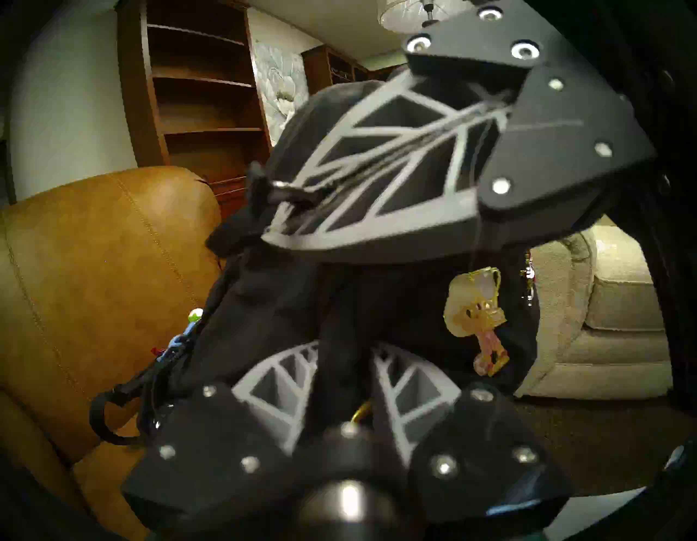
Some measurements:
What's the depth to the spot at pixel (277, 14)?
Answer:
The camera is 2288 mm from the spot at pixel (277, 14).
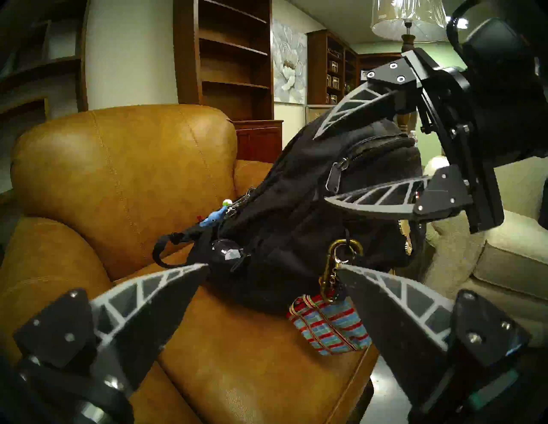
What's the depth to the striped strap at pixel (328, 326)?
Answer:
The camera is 233 mm from the striped strap at pixel (328, 326).
